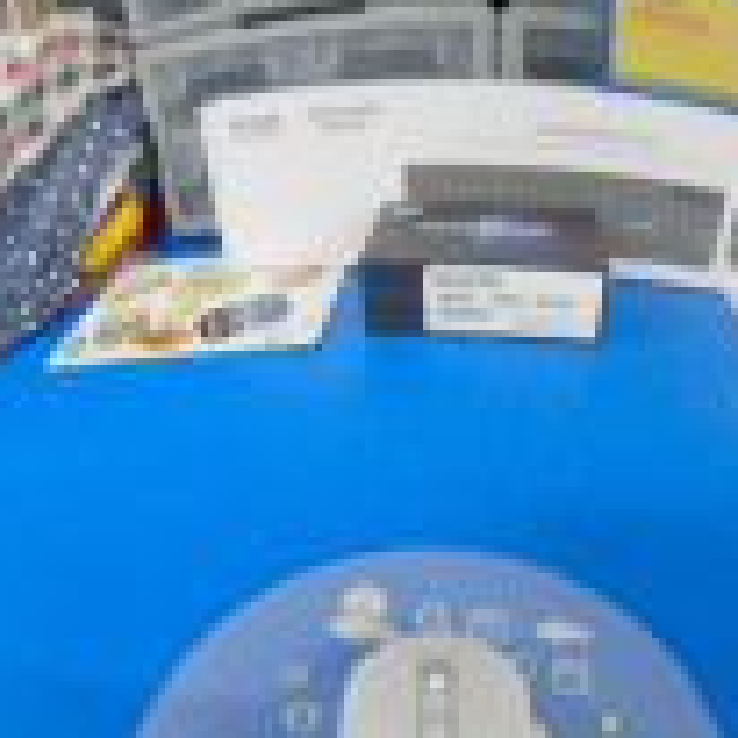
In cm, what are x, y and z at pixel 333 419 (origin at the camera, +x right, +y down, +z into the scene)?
(-1.9, 2.6, 33.2)

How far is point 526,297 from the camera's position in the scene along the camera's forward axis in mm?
359

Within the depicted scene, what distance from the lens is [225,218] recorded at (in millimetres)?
460

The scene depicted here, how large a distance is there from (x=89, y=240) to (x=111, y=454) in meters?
0.23

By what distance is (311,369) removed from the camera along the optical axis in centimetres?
37.2

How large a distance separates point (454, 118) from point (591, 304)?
154 millimetres

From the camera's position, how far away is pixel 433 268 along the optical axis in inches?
14.22

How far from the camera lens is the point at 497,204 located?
41.6 centimetres

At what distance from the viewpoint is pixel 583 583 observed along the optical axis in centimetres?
23.3

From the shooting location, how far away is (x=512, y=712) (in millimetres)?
121

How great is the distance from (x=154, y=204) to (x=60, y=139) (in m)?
0.12

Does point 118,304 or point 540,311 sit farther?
point 118,304

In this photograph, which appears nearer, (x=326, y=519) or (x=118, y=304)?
(x=326, y=519)

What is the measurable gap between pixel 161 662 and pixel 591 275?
0.30 metres

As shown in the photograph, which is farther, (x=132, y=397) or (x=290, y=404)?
(x=132, y=397)

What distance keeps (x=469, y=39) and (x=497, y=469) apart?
319mm

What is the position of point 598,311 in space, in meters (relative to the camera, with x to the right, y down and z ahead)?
(0.133, -0.038, 0.354)

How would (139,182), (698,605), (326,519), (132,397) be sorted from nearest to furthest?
1. (698,605)
2. (326,519)
3. (132,397)
4. (139,182)

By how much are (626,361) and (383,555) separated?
19.8 cm

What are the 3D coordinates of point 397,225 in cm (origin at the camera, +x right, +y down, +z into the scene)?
(1.7, -9.4, 40.0)

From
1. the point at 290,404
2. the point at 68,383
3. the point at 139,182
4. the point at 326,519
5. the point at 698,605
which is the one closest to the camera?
the point at 698,605

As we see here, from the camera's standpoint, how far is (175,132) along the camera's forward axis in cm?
49.0

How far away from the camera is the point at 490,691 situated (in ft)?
0.41
